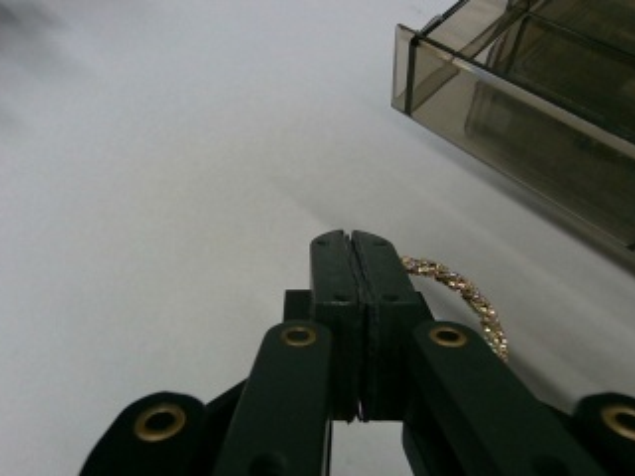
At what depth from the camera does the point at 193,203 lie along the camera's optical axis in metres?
0.21

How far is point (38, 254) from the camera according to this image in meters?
0.20

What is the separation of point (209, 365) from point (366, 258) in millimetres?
106

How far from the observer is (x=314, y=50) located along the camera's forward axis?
0.869 feet

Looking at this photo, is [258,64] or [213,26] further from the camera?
[213,26]

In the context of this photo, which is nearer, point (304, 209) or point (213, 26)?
point (304, 209)

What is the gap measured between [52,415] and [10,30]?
0.943 ft

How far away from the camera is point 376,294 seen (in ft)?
0.26

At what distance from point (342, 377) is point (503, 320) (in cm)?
11.4

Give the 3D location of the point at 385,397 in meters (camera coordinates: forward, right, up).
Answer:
(0.079, 0.013, -0.029)

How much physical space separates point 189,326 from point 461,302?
0.11 m

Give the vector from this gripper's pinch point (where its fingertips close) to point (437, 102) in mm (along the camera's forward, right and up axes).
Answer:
(10, 27, 45)

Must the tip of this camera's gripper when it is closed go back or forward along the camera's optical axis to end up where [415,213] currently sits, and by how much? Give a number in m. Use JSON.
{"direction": "forward", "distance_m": 0.087}

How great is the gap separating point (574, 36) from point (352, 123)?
107 millimetres

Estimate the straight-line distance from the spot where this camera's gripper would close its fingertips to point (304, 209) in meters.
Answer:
0.10

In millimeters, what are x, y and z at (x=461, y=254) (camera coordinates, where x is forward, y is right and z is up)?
(187, 62, -7)

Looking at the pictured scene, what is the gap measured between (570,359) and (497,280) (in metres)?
0.04

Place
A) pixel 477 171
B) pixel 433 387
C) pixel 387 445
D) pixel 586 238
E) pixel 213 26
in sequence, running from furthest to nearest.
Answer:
pixel 213 26, pixel 477 171, pixel 586 238, pixel 387 445, pixel 433 387

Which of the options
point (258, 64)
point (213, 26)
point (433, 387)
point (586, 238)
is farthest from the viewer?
point (213, 26)

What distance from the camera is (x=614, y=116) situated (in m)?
0.16

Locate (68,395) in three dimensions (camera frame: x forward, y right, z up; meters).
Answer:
(0.169, -0.099, -0.063)

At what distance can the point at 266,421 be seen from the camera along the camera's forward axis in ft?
0.17

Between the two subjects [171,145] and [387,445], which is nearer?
[387,445]

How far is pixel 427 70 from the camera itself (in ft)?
0.38

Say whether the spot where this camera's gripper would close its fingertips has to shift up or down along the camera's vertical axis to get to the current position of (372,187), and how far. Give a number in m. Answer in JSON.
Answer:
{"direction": "up", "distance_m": 0.031}

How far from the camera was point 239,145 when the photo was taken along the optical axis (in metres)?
0.23

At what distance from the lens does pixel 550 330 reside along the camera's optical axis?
16.8cm
